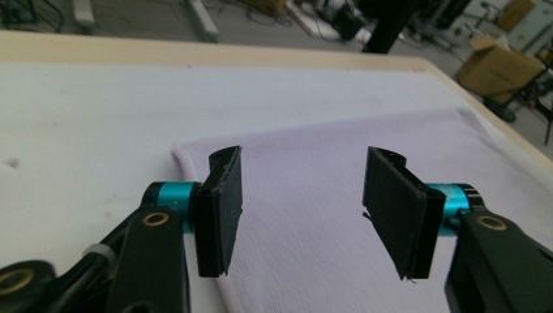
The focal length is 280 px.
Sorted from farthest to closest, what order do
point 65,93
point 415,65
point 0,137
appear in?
point 415,65
point 65,93
point 0,137

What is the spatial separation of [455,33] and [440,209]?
13.607 ft

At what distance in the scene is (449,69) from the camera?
2.505 meters

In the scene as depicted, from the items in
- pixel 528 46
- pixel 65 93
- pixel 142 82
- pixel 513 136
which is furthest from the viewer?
pixel 528 46

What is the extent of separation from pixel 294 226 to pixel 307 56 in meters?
0.279

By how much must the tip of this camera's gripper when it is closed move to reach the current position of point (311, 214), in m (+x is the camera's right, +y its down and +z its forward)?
(0.014, 0.032, 0.077)

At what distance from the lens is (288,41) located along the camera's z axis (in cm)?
187.2

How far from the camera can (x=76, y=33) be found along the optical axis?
1216 millimetres

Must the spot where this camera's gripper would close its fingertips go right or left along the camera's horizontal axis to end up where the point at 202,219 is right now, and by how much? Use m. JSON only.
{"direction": "left", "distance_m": 0.029}

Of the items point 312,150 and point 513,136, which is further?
point 513,136

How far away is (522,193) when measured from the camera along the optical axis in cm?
30.0

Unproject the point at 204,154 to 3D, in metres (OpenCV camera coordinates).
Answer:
(-0.049, -0.001, 0.193)

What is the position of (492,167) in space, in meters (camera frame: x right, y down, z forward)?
(0.241, 0.012, 0.314)

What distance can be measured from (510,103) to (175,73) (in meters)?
2.816

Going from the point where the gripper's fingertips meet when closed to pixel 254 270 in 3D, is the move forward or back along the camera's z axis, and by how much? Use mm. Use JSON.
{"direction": "forward", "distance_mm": 40}

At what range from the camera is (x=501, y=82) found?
222.3 centimetres

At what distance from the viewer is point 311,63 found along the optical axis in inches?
14.97

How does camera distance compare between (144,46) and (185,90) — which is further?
(144,46)

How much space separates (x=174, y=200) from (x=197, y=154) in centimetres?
11.8

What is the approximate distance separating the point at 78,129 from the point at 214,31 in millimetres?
1493

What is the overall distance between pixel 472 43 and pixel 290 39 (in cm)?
159.0

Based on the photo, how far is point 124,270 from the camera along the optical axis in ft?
0.168

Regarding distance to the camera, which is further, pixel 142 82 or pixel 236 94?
pixel 236 94

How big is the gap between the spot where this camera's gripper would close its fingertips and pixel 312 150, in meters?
0.123

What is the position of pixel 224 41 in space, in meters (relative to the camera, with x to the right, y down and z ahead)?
(-0.294, -0.655, 1.604)

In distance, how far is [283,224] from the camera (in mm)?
179

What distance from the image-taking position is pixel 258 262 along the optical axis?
0.516ft
